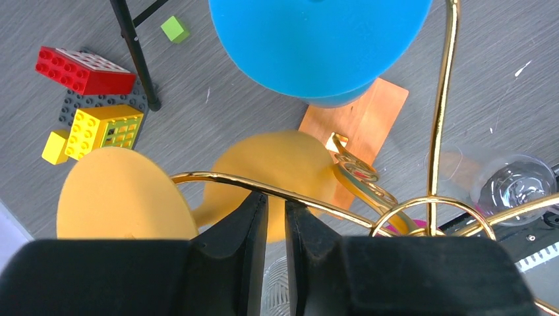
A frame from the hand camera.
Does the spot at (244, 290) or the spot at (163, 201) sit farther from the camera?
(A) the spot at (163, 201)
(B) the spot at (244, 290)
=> (A) the spot at (163, 201)
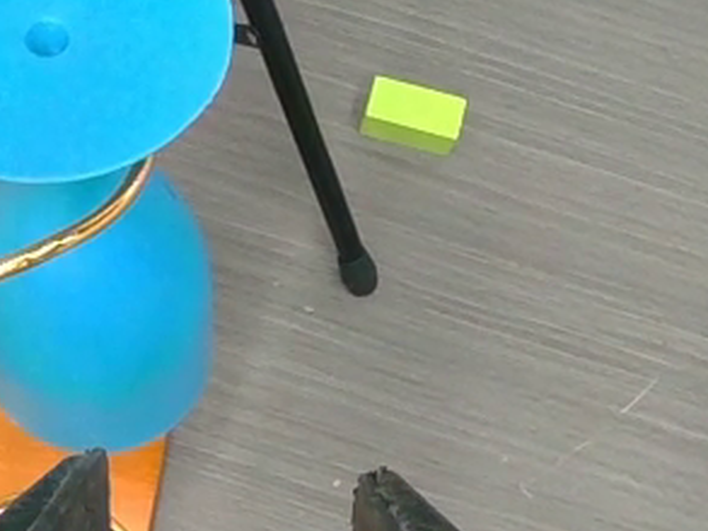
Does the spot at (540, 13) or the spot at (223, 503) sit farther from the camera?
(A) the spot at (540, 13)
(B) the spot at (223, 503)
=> (A) the spot at (540, 13)
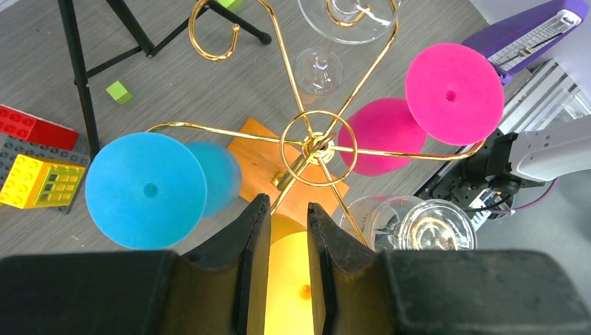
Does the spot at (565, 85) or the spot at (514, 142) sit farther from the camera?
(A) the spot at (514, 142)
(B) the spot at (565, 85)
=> (B) the spot at (565, 85)
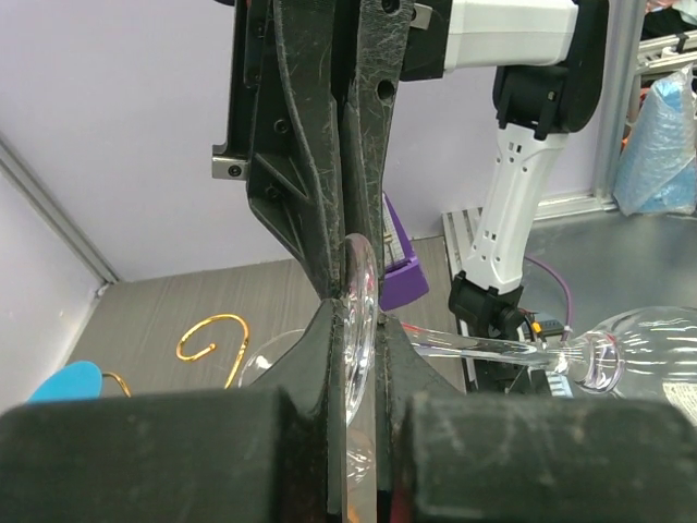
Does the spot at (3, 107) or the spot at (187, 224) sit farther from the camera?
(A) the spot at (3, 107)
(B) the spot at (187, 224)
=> (B) the spot at (187, 224)
